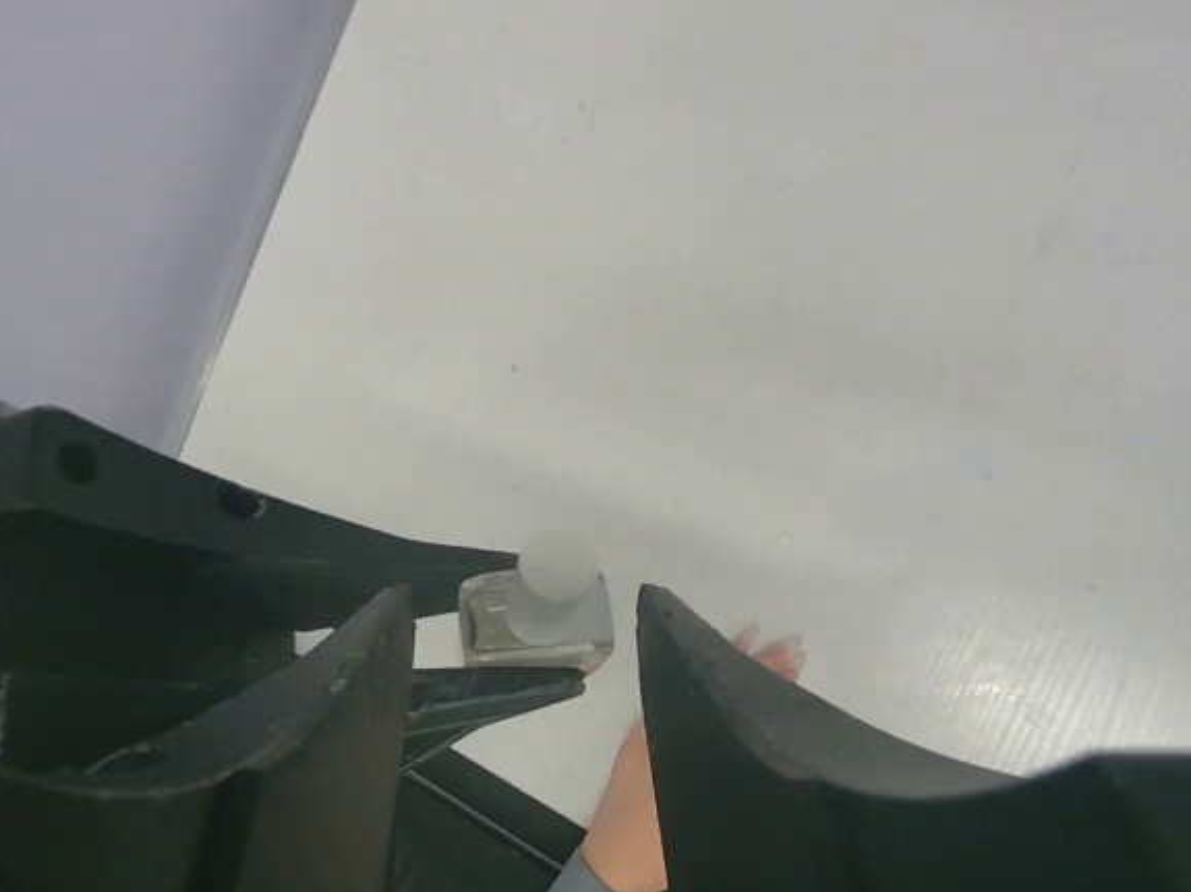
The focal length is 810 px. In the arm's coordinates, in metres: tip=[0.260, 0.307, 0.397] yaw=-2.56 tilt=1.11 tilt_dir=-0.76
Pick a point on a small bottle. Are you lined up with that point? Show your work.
Small bottle: pixel (539, 611)
Spot straight below the gripper: (587, 610)
Error right in the picture ~ -0.006 m
Error up in the picture ~ -0.001 m
Picture right, in the arm's axes = (cos(yaw), sin(yaw)) = (cos(-2.56), sin(-2.56)) = (-0.836, -0.549)
Picture up, in the arm's axes = (-sin(yaw), cos(yaw)) = (0.549, -0.836)
Move = error right * picture right + error up * picture up = -0.006 * (-0.836, -0.549) + (-0.001) * (0.549, -0.836) = (0.004, 0.004) m
New position = tip + move = (0.260, 0.307) + (0.004, 0.004) = (0.264, 0.311) m
Length of the move = sqrt(0.004**2 + 0.004**2) = 0.006 m
Lined up (within 0.02 m)? 0.006 < 0.02, so yes
